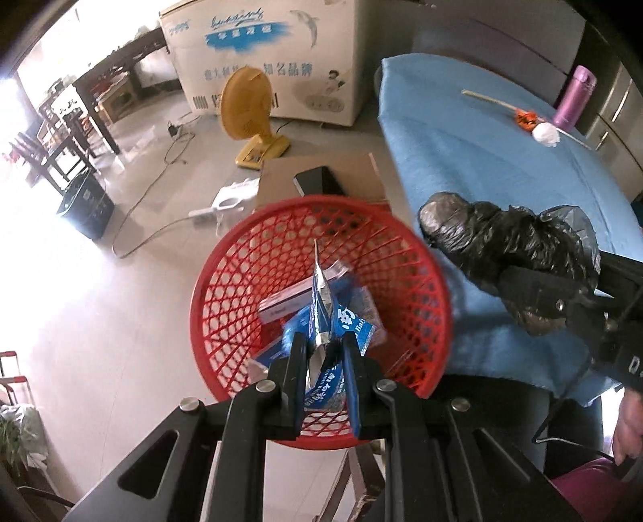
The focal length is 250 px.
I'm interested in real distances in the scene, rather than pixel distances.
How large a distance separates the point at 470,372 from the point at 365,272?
0.594ft

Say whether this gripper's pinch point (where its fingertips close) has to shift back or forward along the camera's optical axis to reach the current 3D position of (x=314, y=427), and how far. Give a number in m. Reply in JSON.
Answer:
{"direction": "forward", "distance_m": 0.066}

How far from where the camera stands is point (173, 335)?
75.8 cm

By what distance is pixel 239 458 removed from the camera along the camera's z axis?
4.5 cm

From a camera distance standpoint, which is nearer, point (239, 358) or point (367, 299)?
point (239, 358)

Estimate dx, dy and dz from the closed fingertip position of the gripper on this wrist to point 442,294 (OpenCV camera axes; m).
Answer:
(0.111, -0.017, 0.077)

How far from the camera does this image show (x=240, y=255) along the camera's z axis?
27.1cm

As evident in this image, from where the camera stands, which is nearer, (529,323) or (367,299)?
(529,323)

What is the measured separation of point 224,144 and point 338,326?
1.35 meters

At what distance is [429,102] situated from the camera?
0.26 m

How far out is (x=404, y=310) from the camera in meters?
0.27

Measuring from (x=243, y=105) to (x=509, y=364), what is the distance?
106.4cm

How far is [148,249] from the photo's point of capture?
2.927ft

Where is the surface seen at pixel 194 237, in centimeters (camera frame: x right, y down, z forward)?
(-51.6, -15.4, 90.0)

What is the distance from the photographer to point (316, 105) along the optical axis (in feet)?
3.24

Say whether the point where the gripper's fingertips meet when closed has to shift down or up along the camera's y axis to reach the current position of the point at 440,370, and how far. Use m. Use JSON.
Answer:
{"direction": "down", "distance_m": 0.047}

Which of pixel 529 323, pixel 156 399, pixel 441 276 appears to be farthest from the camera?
pixel 156 399

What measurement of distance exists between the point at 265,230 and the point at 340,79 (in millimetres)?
981

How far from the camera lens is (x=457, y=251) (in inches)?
5.16

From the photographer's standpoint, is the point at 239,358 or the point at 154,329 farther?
the point at 154,329

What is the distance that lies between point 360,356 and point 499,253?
10.1 cm

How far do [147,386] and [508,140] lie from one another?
1.19m

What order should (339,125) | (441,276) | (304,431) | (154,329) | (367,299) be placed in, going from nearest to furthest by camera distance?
(304,431)
(441,276)
(367,299)
(154,329)
(339,125)

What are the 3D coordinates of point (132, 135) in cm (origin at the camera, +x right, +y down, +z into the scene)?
(-156.3, -116.2, 132.7)

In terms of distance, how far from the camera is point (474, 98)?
0.28 m

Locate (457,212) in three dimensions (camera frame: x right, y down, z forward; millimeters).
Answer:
(85, -40, 134)

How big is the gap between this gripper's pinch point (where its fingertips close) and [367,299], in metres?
0.17
